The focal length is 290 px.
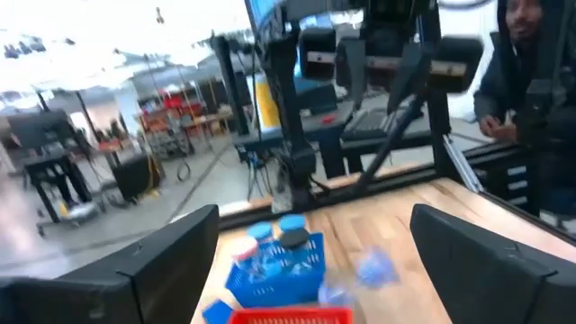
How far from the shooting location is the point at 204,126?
5339 mm

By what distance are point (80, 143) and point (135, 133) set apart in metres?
1.04

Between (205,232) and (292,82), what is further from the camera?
(292,82)

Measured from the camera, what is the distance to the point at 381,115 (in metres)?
1.15

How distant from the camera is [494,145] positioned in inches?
30.89

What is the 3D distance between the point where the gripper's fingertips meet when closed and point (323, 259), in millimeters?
352

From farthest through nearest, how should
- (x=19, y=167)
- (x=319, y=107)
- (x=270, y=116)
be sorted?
(x=19, y=167), (x=319, y=107), (x=270, y=116)

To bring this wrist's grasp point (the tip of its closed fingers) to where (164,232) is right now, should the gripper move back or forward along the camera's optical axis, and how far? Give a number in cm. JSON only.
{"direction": "back", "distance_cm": 3.2}

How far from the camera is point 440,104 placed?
2.217 ft

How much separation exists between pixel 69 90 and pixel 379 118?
5.12 metres

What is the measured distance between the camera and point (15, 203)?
5205 millimetres

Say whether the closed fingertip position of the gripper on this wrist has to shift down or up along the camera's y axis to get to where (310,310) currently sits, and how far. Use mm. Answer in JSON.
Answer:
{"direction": "down", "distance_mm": 155}

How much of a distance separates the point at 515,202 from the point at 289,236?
0.65m

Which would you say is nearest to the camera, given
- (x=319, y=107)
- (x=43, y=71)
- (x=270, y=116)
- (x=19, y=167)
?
(x=270, y=116)

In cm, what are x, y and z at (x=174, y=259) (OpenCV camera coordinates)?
(-2.9, 2.4, 7.2)

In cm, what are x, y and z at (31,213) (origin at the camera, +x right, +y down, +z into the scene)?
(-411.8, 78.2, 458.7)

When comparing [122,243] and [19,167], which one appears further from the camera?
[19,167]

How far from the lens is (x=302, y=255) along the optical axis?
0.42m

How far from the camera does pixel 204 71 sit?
516.3 cm

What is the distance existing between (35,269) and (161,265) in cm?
379.1

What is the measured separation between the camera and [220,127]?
5.57 metres

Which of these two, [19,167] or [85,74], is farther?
[85,74]

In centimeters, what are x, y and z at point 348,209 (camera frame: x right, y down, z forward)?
(13.7, 10.6, 69.0)

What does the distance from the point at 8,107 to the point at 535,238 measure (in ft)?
19.39

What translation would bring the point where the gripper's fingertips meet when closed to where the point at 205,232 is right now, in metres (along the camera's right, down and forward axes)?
(-0.037, 0.002, -0.019)

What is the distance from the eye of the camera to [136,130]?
4.92m

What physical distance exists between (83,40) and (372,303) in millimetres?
5228
